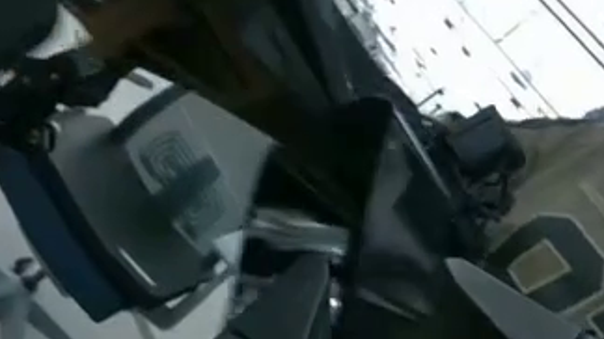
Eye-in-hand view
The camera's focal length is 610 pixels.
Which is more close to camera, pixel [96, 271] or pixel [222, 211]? Pixel [96, 271].
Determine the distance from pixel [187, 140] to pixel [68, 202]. Around 0.46m.
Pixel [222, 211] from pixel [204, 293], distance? Around 0.25m.
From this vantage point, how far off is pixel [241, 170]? Around 1.77m.
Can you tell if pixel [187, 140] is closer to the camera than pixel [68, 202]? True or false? False.
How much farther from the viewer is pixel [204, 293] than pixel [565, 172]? Around 0.83m.
